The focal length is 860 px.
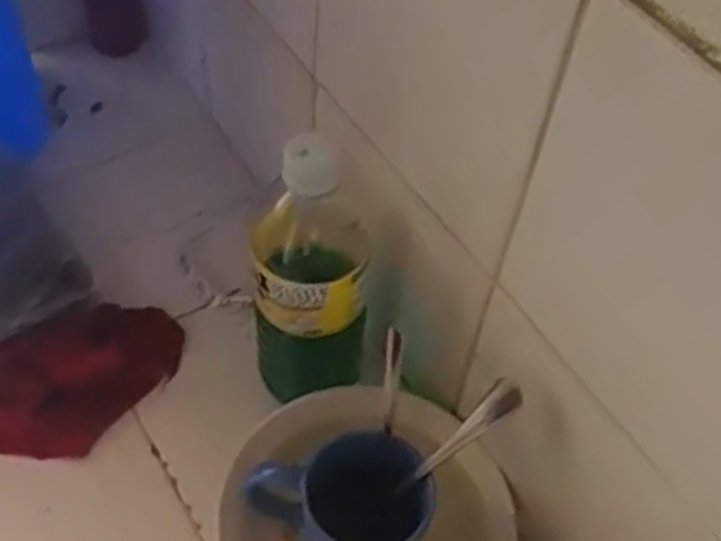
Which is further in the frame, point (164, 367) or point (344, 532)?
point (164, 367)

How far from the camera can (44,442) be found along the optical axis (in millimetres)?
625

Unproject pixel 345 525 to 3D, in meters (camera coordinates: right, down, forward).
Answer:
(-0.010, 0.161, 0.544)

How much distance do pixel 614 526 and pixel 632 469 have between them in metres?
0.04

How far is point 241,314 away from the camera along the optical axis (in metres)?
0.71

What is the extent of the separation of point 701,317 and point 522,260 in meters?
0.12

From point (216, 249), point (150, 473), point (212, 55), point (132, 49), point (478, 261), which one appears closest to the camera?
point (478, 261)

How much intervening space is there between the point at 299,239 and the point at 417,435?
0.542 ft

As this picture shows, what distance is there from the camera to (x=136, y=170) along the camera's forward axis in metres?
0.82

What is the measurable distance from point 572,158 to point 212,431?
0.33 metres

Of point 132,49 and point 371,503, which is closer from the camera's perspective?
point 371,503

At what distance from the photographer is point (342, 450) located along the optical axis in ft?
1.78

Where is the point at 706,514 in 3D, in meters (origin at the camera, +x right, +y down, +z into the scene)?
(0.213, 0.150, 0.541)

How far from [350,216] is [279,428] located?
163 mm

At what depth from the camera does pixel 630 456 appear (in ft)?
1.88

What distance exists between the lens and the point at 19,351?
2.086 ft

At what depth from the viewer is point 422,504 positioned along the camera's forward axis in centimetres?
53.1

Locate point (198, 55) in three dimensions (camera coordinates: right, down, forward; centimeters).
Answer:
(-15.6, -20.8, 82.3)

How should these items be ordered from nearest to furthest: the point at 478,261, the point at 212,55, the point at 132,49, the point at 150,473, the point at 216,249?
1. the point at 478,261
2. the point at 150,473
3. the point at 216,249
4. the point at 212,55
5. the point at 132,49

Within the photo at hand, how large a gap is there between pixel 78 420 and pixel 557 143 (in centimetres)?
39.6

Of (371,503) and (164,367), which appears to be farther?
(164,367)

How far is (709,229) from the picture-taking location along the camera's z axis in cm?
55.3

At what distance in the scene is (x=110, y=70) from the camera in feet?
2.85
